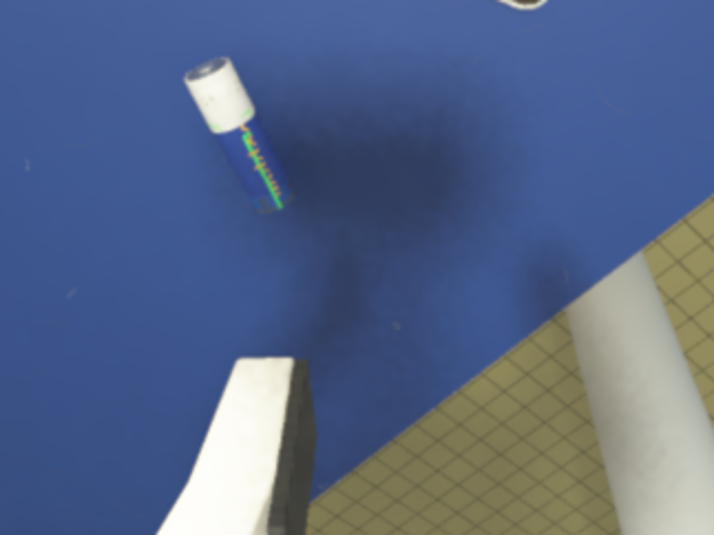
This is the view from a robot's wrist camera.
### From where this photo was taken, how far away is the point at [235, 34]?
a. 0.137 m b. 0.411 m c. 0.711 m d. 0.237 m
b

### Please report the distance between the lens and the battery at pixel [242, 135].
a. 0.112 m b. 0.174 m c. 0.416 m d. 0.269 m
c

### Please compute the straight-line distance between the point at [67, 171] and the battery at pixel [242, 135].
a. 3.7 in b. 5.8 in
a

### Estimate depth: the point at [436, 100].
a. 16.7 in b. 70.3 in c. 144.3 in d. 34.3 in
a

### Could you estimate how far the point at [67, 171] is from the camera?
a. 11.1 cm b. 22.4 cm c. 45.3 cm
c

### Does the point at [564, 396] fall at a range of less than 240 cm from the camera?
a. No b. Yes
b

